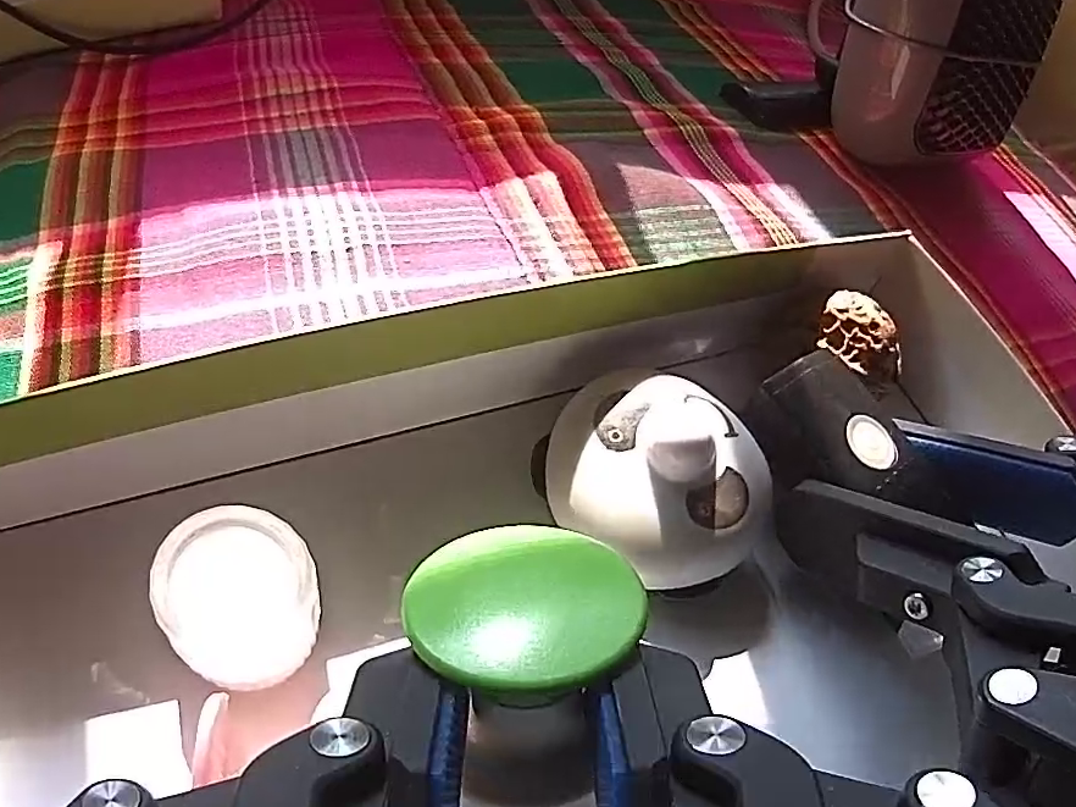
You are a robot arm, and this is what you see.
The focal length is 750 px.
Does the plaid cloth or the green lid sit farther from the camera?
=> plaid cloth
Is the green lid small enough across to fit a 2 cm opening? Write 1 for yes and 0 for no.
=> 0
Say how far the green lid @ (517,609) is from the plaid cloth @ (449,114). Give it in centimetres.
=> 18.8
